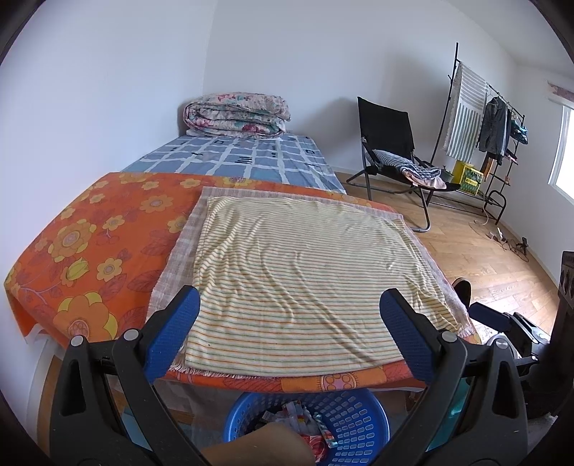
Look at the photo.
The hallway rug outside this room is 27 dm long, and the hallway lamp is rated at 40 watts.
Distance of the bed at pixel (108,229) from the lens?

0.42 m from the camera.

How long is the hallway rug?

The hallway rug is 27 dm long.

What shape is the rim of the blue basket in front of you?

The rim of the blue basket is round.

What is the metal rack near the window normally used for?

It is normally used for hanging clothes.

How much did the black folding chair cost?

I can't tell the chair's price from the photo.

